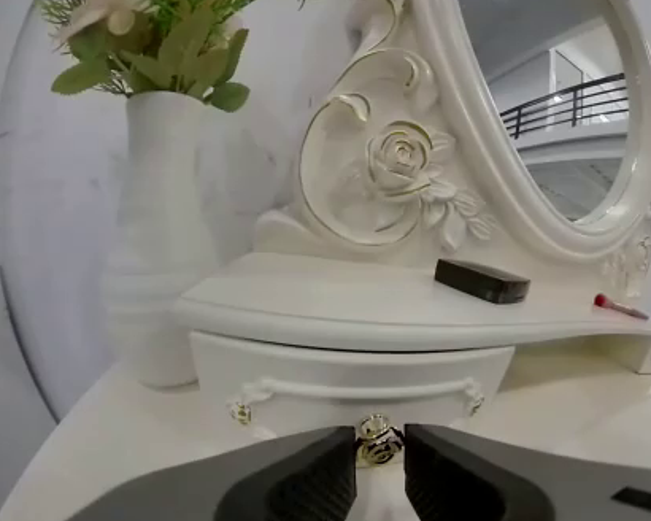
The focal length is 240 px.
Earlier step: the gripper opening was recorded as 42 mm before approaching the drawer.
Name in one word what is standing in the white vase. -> Flowers
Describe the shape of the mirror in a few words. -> Oval, with curved edges
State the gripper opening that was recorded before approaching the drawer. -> 42 mm
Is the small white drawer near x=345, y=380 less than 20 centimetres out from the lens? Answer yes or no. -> Yes.
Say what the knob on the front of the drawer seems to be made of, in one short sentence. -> It seems to be made of shiny gold-coloured metal.
